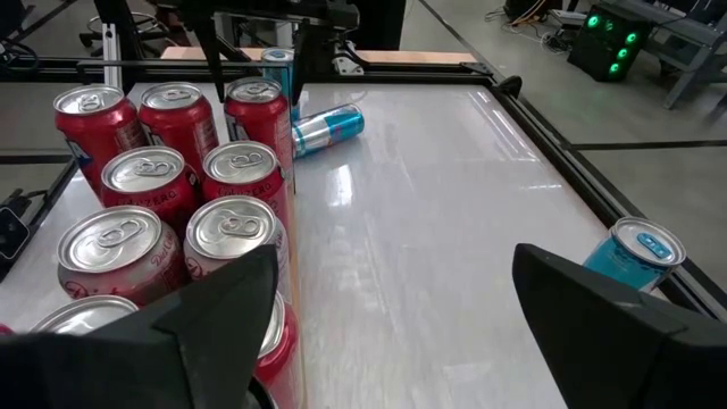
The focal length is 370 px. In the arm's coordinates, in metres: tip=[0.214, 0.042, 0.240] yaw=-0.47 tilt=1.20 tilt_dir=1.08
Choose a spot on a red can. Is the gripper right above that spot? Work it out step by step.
Red can: pixel (97, 119)
Going straight down, the gripper lands: below the picture
Offset right in the picture ≈ -0.234 m
Offset up in the picture ≈ 0.214 m
Picture right, in the arm's axes = (cos(yaw), sin(yaw)) = (cos(-0.47), sin(-0.47)) = (0.892, -0.453)
Picture up, in the arm's axes = (-sin(yaw), cos(yaw)) = (0.453, 0.892)
Move = offset right × picture right + offset up × picture up = -0.234 × (0.892, -0.453) + 0.214 × (0.453, 0.892) = (-0.112, 0.297) m
New position = tip + move = (0.214, 0.042) + (-0.112, 0.297) = (0.102, 0.339) m
Length of the move = √((-0.112)² + 0.297²) = 0.317 m
Lined up (within 0.02 m)? 0.317 ≥ 0.02, so no
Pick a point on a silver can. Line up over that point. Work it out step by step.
Silver can: pixel (235, 225)
Going straight down, the gripper lands: below the picture
Offset right in the picture ≈ -0.083 m
Offset up in the picture ≈ 0.091 m
Picture right, in the arm's axes = (cos(yaw), sin(yaw)) = (cos(-0.47), sin(-0.47)) = (0.892, -0.453)
Picture up, in the arm's axes = (-sin(yaw), cos(yaw)) = (0.453, 0.892)
Move = offset right × picture right + offset up × picture up = -0.083 × (0.892, -0.453) + 0.091 × (0.453, 0.892) = (-0.033, 0.119) m
New position = tip + move = (0.214, 0.042) + (-0.033, 0.119) = (0.181, 0.161) m
Length of the move = √((-0.033)² + 0.119²) = 0.123 m
Already lined up (within 0.02 m)? 0.123 ≥ 0.02, so no
